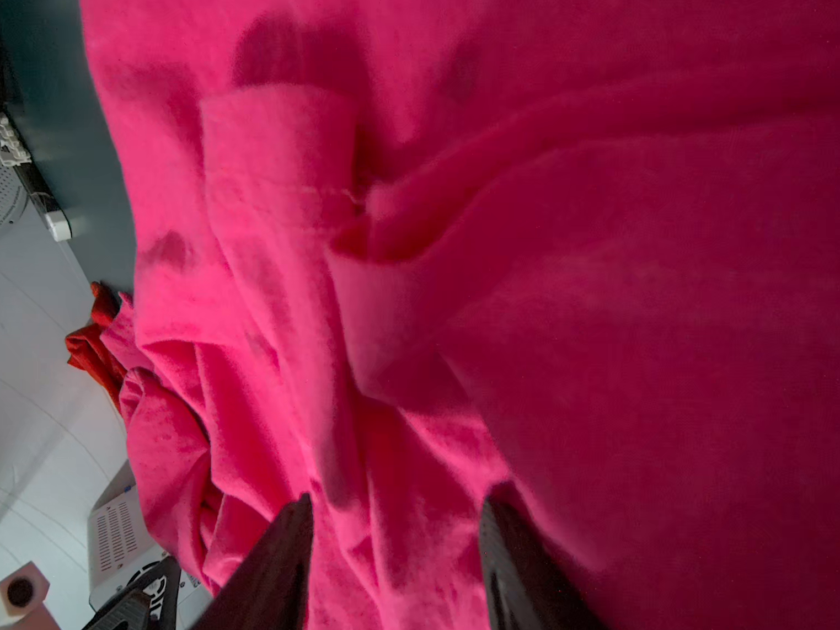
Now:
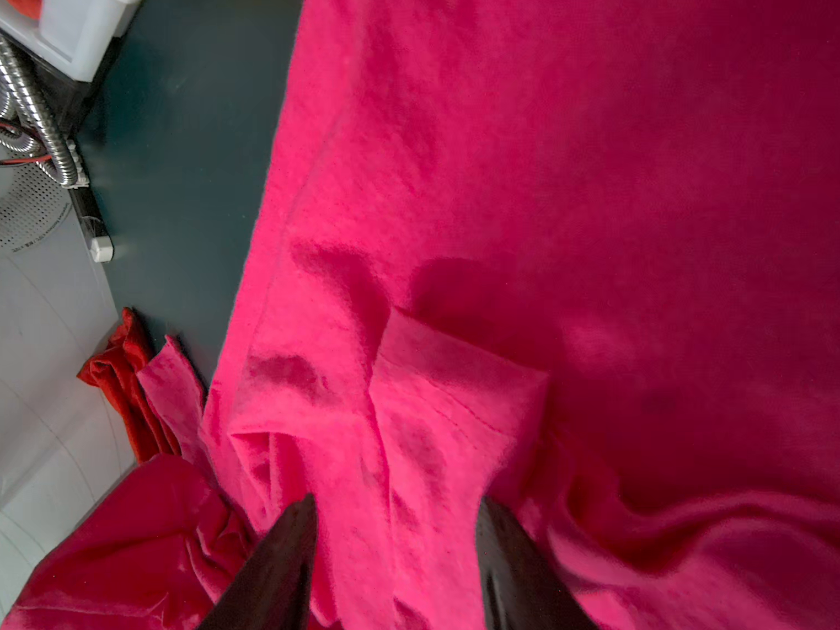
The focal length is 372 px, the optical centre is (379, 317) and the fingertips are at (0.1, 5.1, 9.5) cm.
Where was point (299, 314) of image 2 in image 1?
[151, 174]
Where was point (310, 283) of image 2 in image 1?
[134, 117]
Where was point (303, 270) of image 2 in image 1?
[119, 98]
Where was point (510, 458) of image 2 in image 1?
[312, 217]
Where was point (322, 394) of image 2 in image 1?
[188, 260]
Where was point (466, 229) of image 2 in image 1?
out of view
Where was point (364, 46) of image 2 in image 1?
out of view
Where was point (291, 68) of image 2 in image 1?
out of view
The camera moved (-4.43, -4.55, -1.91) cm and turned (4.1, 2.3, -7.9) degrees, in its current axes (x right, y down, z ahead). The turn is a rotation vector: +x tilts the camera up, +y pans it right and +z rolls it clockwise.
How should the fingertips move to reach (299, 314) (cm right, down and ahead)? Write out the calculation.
In image 1: (151, 174)
Lens distortion: small
With the camera's turn undone = (151, 174) rotated by (-4.1, -2.3, 7.9) degrees = (157, 170)
Shift in y = 170 − 314 = -144 px
Pixels from centre = 170 − 317 = -147 px
Depth = (focal length × move down − pixels from centre × move ahead) ÷ shift = (372 × (-4.55) − (-147) × (-1.91)) ÷ (-144) = (-1692.6 − 280.77) ÷ (-144) = -1973.37 ÷ (-144) = 13.7 cm
Right of the camera = (x − centre x) × depth ÷ focal length = (299 − 379) × 13.7 ÷ 372 = -2.9 cm
Down from the camera = (y − centre y) × depth ÷ focal length = (314 − 317) × 13.7 ÷ 372 = -0.1 cm
From the fingertips = (right, down, depth) − fingertips = (-2.9, -0.1, 13.7) − (0.1, 5.1, 9.5) = (-3.0, -5.2, 4.2) cm
If I closed now, would that point be between the fingertips? no
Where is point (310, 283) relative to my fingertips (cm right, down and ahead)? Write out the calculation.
In image 1: (134, 117)
Lens distortion: small
With the camera's turn undone = (134, 117) rotated by (-4.1, -2.3, 7.9) degrees = (150, 114)
Shift in y = 114 − 283 = -169 px
Pixels from centre = 114 − 317 = -203 px
Depth = (focal length × move down − pixels from centre × move ahead) ÷ shift = (372 × (-4.55) − (-203) × (-1.91)) ÷ (-169) = (-1692.6 − 387.73) ÷ (-169) = -2080.33 ÷ (-169) = 12.3 cm
Right of the camera = (x − centre x) × depth ÷ focal length = (310 − 379) × 12.3 ÷ 372 = -2.3 cm
Down from the camera = (y − centre y) × depth ÷ focal length = (283 − 317) × 12.3 ÷ 372 = -1.1 cm
From the fingertips = (right, down, depth) − fingertips = (-2.3, -1.1, 12.3) − (0.1, 5.1, 9.5) = (-2.4, -6.2, 2.8) cm
If I closed now, would that point be between the fingertips? no
